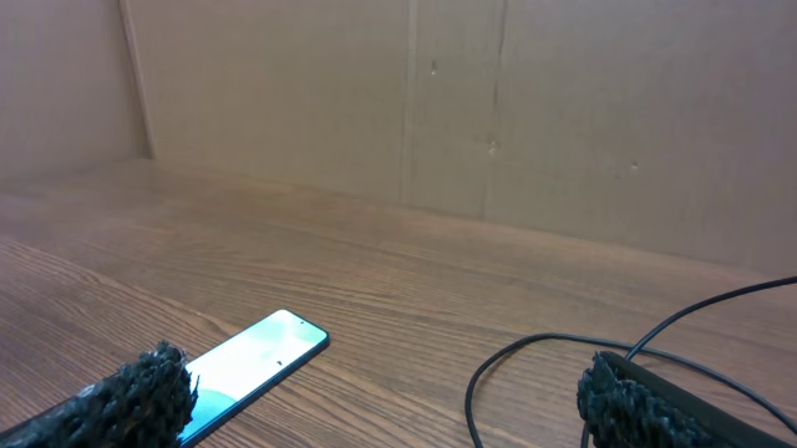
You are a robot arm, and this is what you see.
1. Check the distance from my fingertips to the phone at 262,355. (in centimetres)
Roughly 30.1 centimetres
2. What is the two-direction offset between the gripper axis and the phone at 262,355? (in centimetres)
Left by 12.0 centimetres, down by 18.6 centimetres
